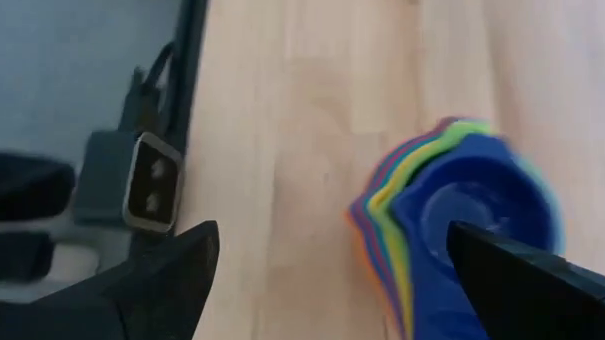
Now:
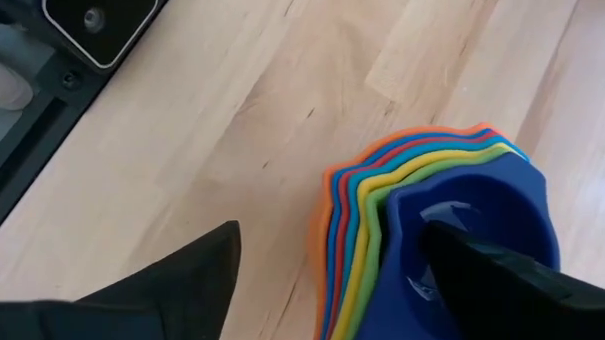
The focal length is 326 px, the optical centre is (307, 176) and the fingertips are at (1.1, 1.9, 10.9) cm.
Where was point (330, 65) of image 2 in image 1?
[323, 135]
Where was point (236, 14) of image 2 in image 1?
[236, 139]
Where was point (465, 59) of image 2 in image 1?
[419, 70]
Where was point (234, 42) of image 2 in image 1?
[245, 160]
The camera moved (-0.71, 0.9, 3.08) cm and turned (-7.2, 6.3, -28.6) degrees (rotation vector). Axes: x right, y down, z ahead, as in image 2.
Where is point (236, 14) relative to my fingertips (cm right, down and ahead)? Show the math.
Match in image 1: (236, 139)
Lens distortion: small
Without the rotation = (236, 139) rotated by (7.2, -6.3, 28.6) degrees = (235, 56)
Shift in y = 56 - 14 = 42 px
Pixels from centre = 56 - 176 = -120 px
Depth = (focal length · move down - pixels from centre · move ahead) / shift = (326 · 0.9 - (-120) · 3.08) / 42 = (293.4 - (-369.6)) / 42 = 663 / 42 = 15.8 cm
Right of the camera = (x - centre x) · depth / focal length = (236 - 307) · 15.8 / 326 = -3.4 cm
Down from the camera = (y - centre y) · depth / focal length = (14 - 176) · 15.8 / 326 = -7.9 cm
Offset = (right, down, depth) - fingertips = (-3.4, -7.9, 15.8) - (1.1, 1.9, 10.9) = (-4.5, -9.8, 4.9) cm
Between the fingers? no
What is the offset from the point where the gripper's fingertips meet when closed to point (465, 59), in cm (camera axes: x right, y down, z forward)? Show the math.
Match in image 1: (419, 70)
Lens distortion: small
Without the rotation = (419, 70) rotated by (7.2, -6.3, 28.6) degrees = (431, 89)
Shift in x = 431 - 465 = -34 px
Pixels from centre = 431 - 307 = 124 px
Depth = (focal length · move right - pixels from centre · move ahead) / shift = (326 · (-0.71) - 124 · 3.08) / (-34) = (-231.46 - 381.92) / (-34) = -613.38 / (-34) = 18.0 cm
Right of the camera ≈ 8.8 cm
Down from the camera ≈ -6.6 cm
Offset = (right, down, depth) - fingertips = (8.8, -6.6, 18.0) - (1.1, 1.9, 10.9) = (7.7, -8.5, 7.1) cm
Between the fingers? no
